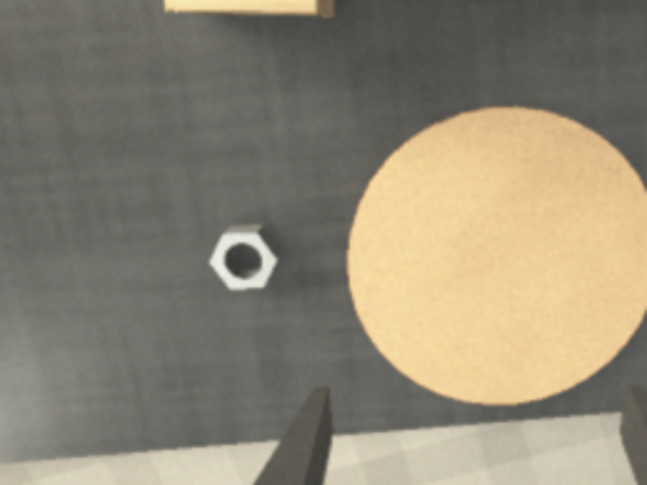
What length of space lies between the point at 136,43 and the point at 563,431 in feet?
0.560

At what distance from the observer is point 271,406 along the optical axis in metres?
0.222

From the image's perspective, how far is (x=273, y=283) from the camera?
21.0 centimetres

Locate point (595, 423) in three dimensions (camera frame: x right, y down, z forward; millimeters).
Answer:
(89, 59, 212)

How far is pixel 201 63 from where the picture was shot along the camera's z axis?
0.194 metres

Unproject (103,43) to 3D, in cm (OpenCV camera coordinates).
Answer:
(-5.6, -5.2, 19.6)

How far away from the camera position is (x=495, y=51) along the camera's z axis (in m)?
0.182

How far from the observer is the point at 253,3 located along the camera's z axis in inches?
6.14

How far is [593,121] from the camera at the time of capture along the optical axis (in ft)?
0.602

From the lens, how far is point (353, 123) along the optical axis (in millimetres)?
193

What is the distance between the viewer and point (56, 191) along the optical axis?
210 mm
